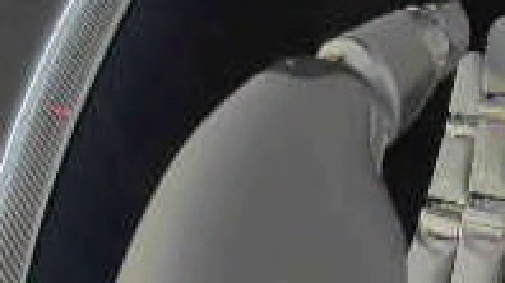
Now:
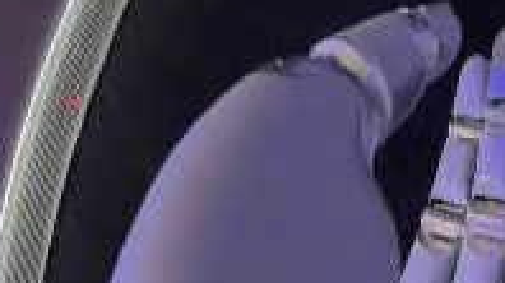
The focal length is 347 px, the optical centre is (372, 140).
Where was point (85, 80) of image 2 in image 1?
[77, 90]
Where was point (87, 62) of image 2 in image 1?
[80, 72]
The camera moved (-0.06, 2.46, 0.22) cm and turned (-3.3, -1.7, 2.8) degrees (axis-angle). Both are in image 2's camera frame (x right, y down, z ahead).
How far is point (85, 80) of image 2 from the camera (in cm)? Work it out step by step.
Match in image 1: (77, 90)
Lens distortion: too large to triangulate
Estimated depth ≈ 98.3 cm
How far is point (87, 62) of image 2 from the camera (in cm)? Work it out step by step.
Match in image 1: (80, 72)
Lens distortion: too large to triangulate
Estimated depth ≈ 98.6 cm
